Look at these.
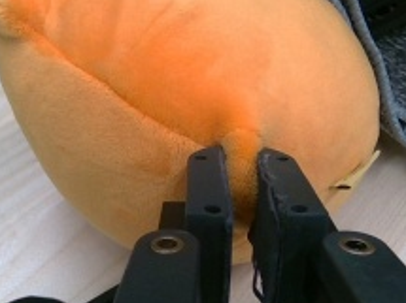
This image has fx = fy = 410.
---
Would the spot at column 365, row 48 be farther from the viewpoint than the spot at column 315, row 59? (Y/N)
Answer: Y
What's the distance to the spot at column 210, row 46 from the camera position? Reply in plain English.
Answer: The camera sees the spot at column 210, row 46 at a depth of 3.9 inches.
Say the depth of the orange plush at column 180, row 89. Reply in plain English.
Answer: The distance between the lens and the orange plush at column 180, row 89 is 3.8 inches.
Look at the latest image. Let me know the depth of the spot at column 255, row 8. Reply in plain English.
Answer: The range from the camera to the spot at column 255, row 8 is 4.4 inches.
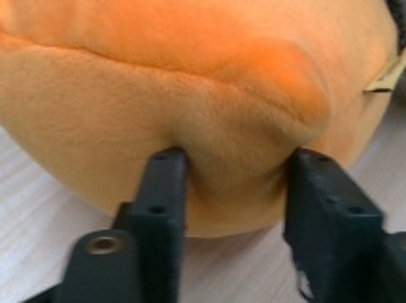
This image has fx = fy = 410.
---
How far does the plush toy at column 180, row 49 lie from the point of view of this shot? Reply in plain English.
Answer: The plush toy at column 180, row 49 has a depth from the camera of 4.3 inches.
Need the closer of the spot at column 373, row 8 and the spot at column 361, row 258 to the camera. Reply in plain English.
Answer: Looking at the spot at column 373, row 8 and the spot at column 361, row 258, the camera sits closer to the spot at column 361, row 258.
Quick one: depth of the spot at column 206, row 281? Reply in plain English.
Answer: From the lens, the spot at column 206, row 281 is about 5.9 inches away.
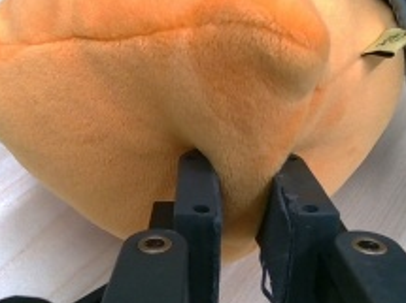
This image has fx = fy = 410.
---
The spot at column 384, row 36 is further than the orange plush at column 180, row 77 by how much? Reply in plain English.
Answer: The range offset of the spot at column 384, row 36 beyond the orange plush at column 180, row 77 is 0.9 inches.
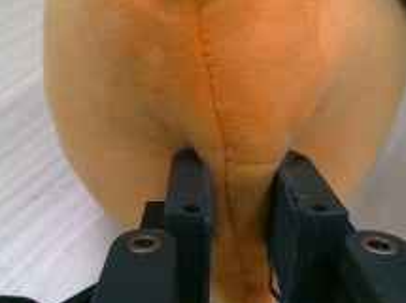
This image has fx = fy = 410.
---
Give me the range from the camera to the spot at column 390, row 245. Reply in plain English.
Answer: The camera's distance to the spot at column 390, row 245 comes out to 2.8 inches.
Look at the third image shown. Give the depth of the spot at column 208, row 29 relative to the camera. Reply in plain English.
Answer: The estimated depth of the spot at column 208, row 29 from the camera is 3.2 inches.
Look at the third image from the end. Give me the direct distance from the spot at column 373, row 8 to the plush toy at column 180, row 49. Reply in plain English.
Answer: distance from the spot at column 373, row 8 to the plush toy at column 180, row 49 is roughly 2.7 inches
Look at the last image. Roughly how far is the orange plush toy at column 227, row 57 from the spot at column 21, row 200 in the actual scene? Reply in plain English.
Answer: The estimated distance from the spot at column 21, row 200 to the orange plush toy at column 227, row 57 is 5.2 inches.
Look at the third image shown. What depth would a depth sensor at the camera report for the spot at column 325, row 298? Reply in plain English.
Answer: The image puts the spot at column 325, row 298 at a depth of 2.9 inches.
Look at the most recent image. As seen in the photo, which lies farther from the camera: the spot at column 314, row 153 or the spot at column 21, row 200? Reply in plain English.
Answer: Of the spot at column 314, row 153 and the spot at column 21, row 200, the one with the larger depth is the spot at column 21, row 200.
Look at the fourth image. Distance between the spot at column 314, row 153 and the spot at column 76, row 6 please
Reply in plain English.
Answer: The spot at column 314, row 153 and the spot at column 76, row 6 sit about 2.5 inches from each other.
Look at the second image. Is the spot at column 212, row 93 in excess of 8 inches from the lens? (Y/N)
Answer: N
